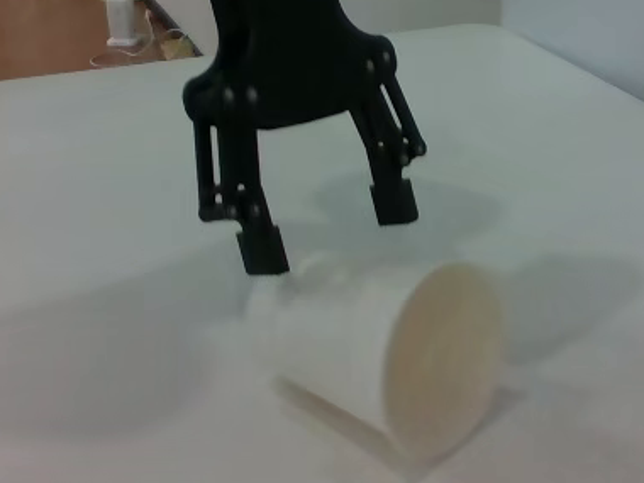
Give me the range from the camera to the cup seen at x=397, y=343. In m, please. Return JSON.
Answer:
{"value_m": 0.346}
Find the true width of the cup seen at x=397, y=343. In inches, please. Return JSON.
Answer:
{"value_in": 2.2}
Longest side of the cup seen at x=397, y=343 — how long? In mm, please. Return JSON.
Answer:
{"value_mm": 94}
